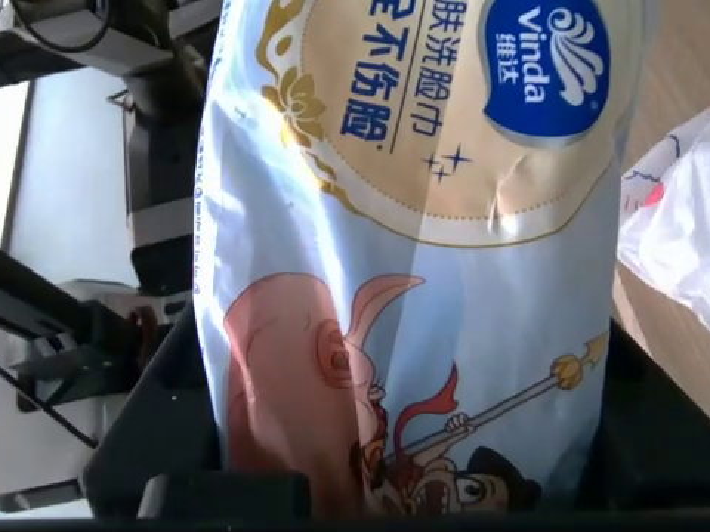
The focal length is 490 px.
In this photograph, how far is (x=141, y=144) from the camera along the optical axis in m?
0.586

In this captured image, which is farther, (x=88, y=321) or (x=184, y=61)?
(x=184, y=61)

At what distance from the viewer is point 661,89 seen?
521 mm

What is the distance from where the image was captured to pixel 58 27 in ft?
1.445

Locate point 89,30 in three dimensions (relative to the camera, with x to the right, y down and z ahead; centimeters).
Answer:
(-25.4, -22.6, 44.6)

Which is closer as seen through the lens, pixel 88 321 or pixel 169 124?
pixel 88 321

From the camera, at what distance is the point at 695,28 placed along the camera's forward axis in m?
0.545

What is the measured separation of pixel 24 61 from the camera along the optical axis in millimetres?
480

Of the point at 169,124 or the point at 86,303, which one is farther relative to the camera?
the point at 169,124

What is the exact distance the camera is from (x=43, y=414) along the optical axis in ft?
1.456

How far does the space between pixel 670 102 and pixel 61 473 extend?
0.711 m

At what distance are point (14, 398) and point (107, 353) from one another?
0.133 metres

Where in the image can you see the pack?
(426, 266)

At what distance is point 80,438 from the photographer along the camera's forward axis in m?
0.434

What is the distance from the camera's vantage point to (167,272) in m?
0.539

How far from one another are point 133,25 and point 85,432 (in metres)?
0.398

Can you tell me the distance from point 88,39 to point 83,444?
38.6 centimetres

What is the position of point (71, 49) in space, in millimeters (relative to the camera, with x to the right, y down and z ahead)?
(-270, -207, 445)
